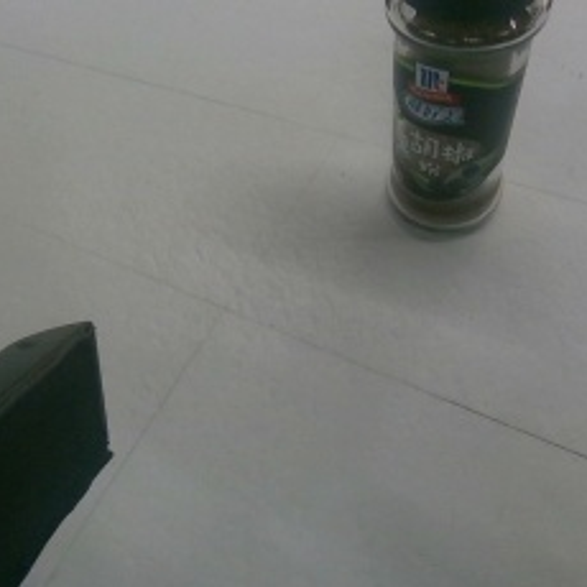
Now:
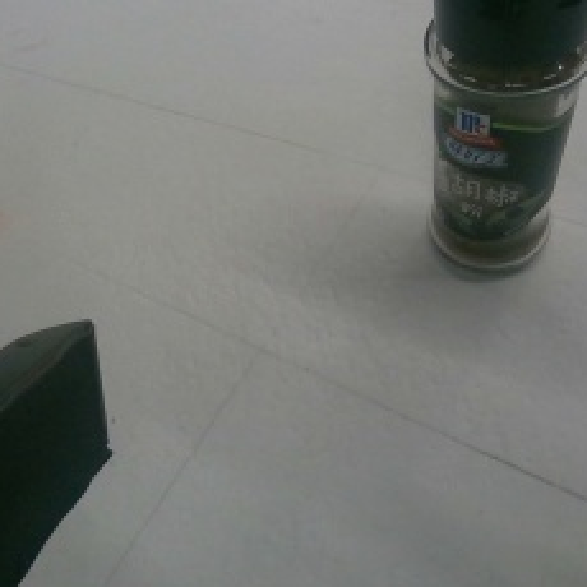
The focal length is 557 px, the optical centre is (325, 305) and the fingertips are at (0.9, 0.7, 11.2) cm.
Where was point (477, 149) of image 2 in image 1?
[436, 106]
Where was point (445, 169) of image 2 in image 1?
[404, 128]
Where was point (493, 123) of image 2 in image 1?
[452, 79]
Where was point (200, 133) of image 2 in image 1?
[156, 99]
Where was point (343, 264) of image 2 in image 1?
[304, 226]
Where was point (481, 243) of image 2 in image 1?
[438, 203]
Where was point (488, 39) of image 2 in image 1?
out of view
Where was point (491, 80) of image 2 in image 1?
[449, 34]
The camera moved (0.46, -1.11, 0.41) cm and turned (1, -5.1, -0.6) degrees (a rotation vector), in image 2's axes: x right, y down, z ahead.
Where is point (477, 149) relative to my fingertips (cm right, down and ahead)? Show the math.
Match in image 1: (436, 106)
Lens distortion: small
With the camera's turn undone = (436, 106) rotated by (-1, 5.1, 0.6) degrees = (490, 114)
Disparity in y = 114 - 149 = -35 px
Pixels from centre = 114 - 305 = -191 px
Depth = (focal length · move down - pixels from centre · move ahead) / disparity = (557 · (-1.11) - (-191) · 0.41) / (-35) = (-618.27 - (-78.31)) / (-35) = -539.96 / (-35) = 15.4 cm
Right of the camera = (x - centre x) · depth / focal length = (477 - 325) · 15.4 / 557 = 4.2 cm
Down from the camera = (y - centre y) · depth / focal length = (149 - 305) · 15.4 / 557 = -4.3 cm
Offset = (right, down, depth) - fingertips = (4.2, -4.3, 15.4) - (0.9, 0.7, 11.2) = (3.3, -5.0, 4.2) cm
If I closed now, would that point be between the fingertips? no
